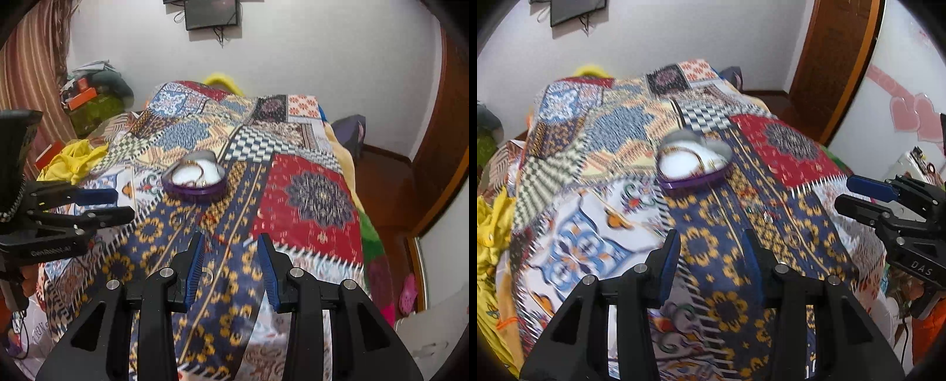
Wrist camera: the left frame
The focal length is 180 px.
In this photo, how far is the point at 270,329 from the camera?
0.423 ft

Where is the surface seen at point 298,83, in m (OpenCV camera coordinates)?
(0.537, -0.852, 1.134)

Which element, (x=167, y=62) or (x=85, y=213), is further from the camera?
(x=167, y=62)

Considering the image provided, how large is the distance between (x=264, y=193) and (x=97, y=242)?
244 mm

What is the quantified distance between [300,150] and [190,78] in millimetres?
1326

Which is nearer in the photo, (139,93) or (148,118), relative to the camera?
(148,118)

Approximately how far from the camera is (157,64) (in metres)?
1.194

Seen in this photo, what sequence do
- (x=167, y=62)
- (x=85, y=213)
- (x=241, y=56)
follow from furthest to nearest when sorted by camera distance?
(x=167, y=62), (x=241, y=56), (x=85, y=213)

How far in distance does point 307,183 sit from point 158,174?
255mm

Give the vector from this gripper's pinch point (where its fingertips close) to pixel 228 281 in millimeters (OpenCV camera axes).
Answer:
(-1, 54, 42)

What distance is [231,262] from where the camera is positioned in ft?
0.613

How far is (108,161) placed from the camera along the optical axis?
17.65 inches

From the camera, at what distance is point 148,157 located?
34.6cm

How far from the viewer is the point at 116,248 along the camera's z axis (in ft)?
0.616

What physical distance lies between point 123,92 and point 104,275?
1.830 m

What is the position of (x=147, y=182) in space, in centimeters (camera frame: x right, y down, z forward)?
(-14.2, -2.0, 29.4)

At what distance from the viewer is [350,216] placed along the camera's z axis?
221mm

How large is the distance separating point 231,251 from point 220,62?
144.1cm

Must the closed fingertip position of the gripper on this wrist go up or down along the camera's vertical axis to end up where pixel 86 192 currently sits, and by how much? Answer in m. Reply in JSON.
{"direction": "up", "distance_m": 0.038}

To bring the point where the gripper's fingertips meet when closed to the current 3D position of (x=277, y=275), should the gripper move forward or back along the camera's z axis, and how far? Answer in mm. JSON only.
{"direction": "back", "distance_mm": 53}

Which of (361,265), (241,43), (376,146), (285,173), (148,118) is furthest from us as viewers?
(376,146)

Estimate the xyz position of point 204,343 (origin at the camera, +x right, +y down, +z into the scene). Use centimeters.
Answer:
(-2.2, 13.6, 12.1)

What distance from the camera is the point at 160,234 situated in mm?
223

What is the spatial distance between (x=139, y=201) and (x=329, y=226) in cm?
27.7

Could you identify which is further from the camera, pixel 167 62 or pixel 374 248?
pixel 167 62

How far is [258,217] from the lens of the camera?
23.1 cm

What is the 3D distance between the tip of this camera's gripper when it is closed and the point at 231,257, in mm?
70
